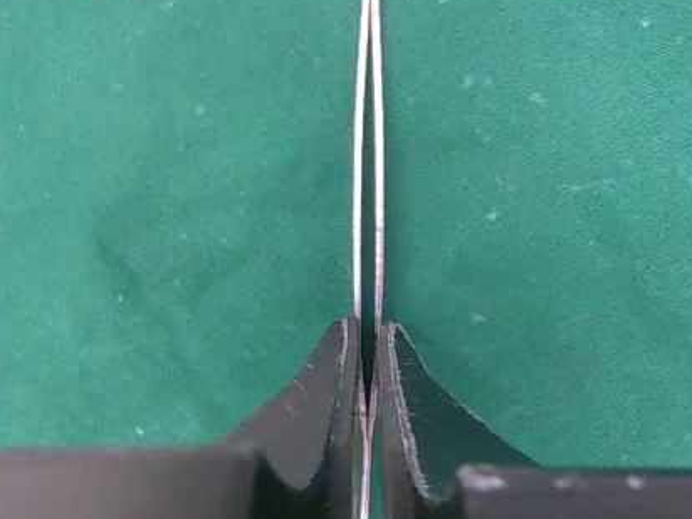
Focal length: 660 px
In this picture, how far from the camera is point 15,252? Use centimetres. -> About 15.8 centimetres.
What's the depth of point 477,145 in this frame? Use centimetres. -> About 14.3 centimetres.
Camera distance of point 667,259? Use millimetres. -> About 145 millimetres.
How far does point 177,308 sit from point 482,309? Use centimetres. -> About 7.1 centimetres.
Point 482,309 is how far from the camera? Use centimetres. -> About 15.1 centimetres.
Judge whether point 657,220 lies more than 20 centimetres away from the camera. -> No.
